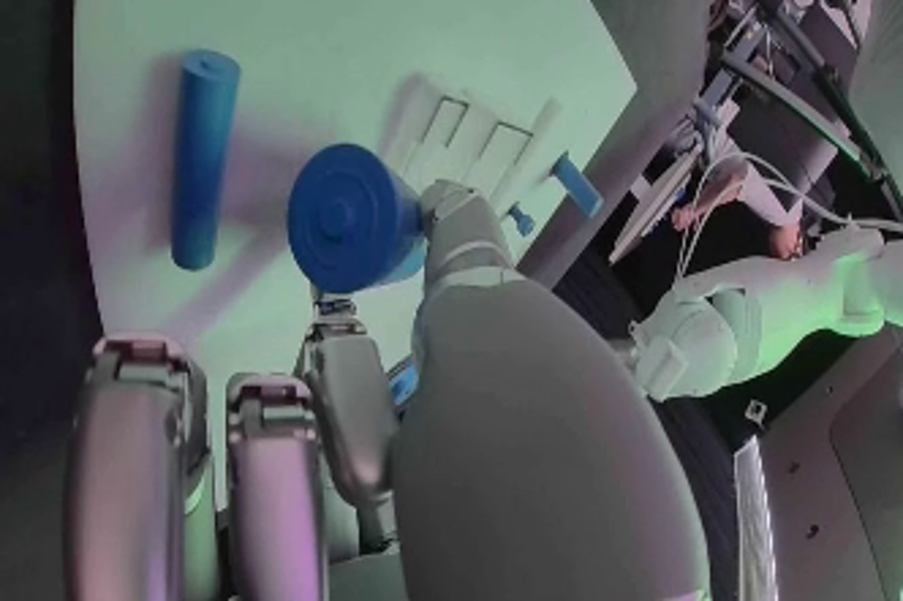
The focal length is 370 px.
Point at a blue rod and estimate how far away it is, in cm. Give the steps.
Pixel: (199, 156)
Edges: (192, 271), (211, 51)
Size in the image = √((211 - 192)² + (271 - 51)²) = 221 px
Real size ≈ 5.0 cm
Distance from the camera = focal length · real size / size in the image = 370 · 5.0 / 221 = 8.4 cm
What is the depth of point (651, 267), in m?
2.241
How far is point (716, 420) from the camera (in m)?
2.257
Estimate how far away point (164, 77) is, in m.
0.070
